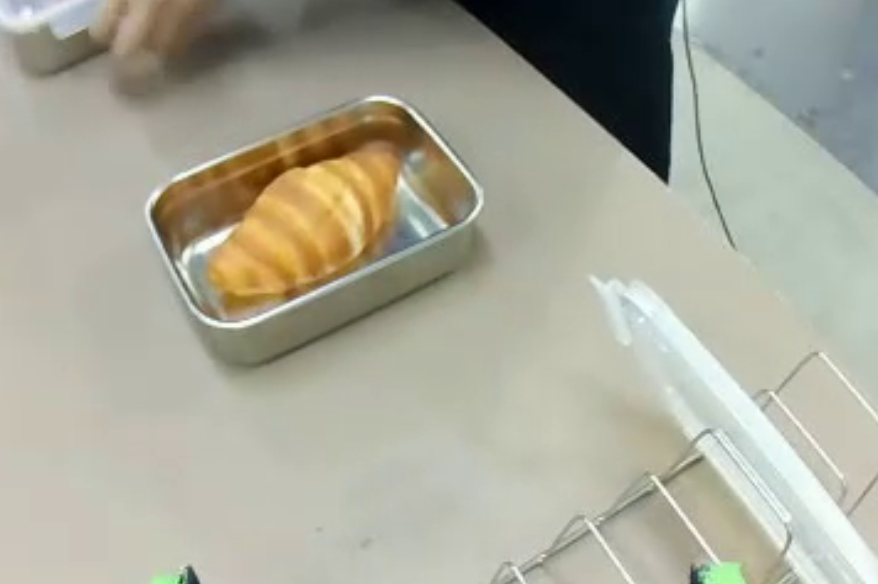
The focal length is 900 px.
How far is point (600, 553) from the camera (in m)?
0.45
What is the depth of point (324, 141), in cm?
57.0
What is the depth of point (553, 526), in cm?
46.2
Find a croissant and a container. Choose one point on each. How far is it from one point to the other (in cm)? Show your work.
Croissant: pixel (321, 215), depth ≈ 54.3 cm
Container: pixel (196, 205), depth ≈ 55.7 cm
Offset across the image ≈ 8.2 cm
Depth offset = 55.7 - 54.3 = 1.4 cm
Distance = sqrt(offset across the image^2 + depth offset^2) = sqrt(8.2^2 + 1.4^2) = 8.3 cm
